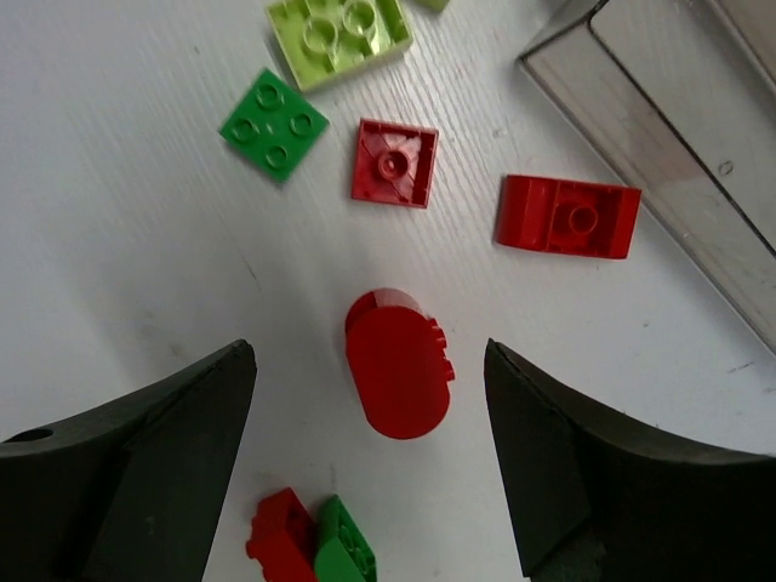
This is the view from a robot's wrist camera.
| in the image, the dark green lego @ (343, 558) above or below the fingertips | Below. |
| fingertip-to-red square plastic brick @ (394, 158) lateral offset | 0.3 inches right. |
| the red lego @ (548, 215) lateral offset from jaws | 2.9 inches right. |
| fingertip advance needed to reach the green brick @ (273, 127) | 3.4 inches. |
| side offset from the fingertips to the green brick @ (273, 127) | 1.5 inches left. |
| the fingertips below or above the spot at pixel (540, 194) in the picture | Below. |
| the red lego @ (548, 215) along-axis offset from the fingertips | 3.0 inches. |
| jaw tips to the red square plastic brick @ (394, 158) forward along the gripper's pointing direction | 3.4 inches. |
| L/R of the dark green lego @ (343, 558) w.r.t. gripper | Left. |
